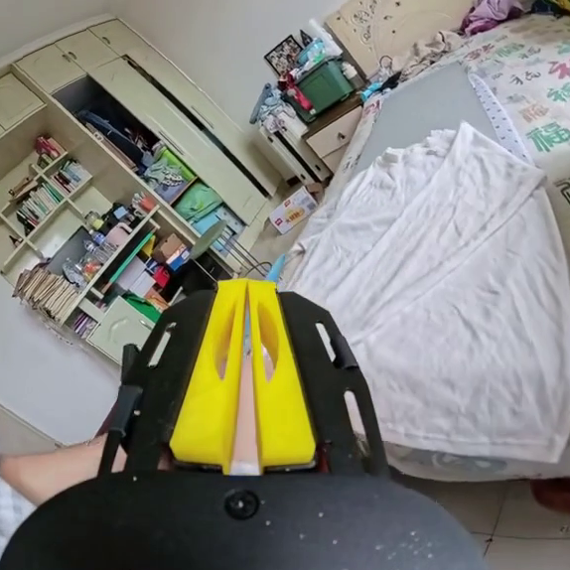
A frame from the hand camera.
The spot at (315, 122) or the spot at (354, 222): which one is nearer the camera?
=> The spot at (354, 222)
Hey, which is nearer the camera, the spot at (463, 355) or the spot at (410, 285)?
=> The spot at (463, 355)
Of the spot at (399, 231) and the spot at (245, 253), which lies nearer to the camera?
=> The spot at (399, 231)
